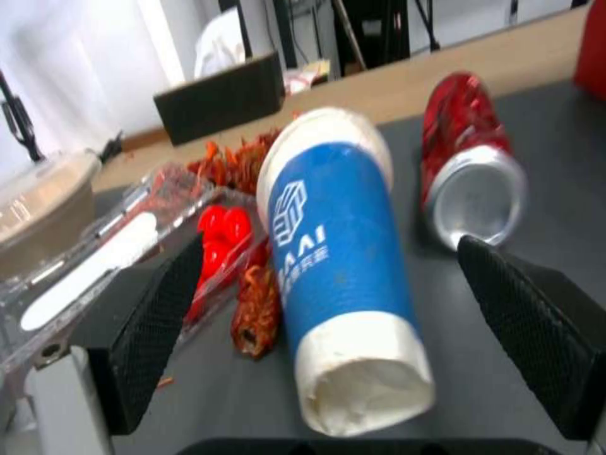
Where in the image do you see a toppled blue-and-white paper cup, and how far from the camera (in centimeters)?
=> (341, 266), 13.3 centimeters
